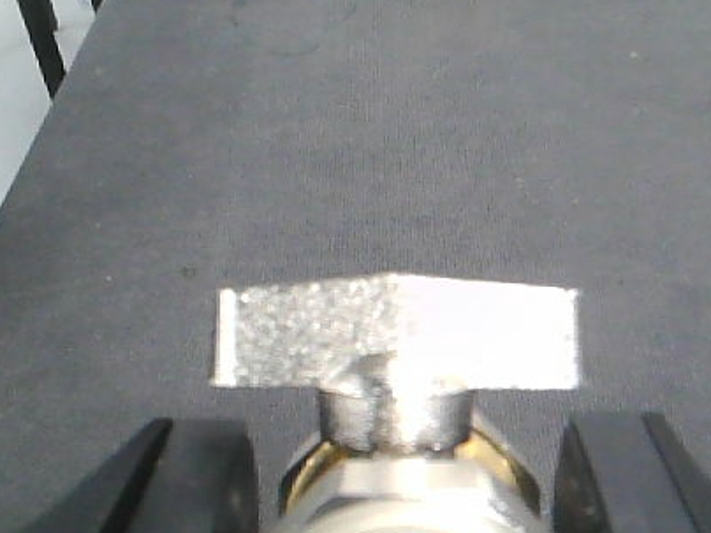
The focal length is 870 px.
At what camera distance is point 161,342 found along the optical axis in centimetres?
46.1

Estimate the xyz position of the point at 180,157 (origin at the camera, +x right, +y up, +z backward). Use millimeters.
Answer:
(-118, 74, -588)

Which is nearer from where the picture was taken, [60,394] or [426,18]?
[60,394]

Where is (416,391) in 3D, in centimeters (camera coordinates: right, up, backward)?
(0.7, -1.5, -10.2)

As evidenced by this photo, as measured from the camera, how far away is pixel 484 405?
406 mm

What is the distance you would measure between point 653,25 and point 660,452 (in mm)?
644

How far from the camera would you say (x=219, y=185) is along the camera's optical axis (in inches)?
22.06

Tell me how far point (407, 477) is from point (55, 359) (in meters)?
0.398

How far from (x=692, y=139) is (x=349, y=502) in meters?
0.529

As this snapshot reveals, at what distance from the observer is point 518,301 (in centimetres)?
11.0

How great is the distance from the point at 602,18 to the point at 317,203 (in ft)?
1.030

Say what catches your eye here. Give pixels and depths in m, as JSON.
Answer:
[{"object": "silver valve", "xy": [395, 335], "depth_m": 0.102}, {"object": "belt", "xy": [588, 104], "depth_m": 0.601}]

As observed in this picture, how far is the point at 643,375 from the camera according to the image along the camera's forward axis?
1.397 ft

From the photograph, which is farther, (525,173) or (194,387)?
(525,173)

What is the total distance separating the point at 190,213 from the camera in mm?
541

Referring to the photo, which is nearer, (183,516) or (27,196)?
(183,516)

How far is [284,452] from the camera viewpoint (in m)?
0.380

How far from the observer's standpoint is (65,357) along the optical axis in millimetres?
463
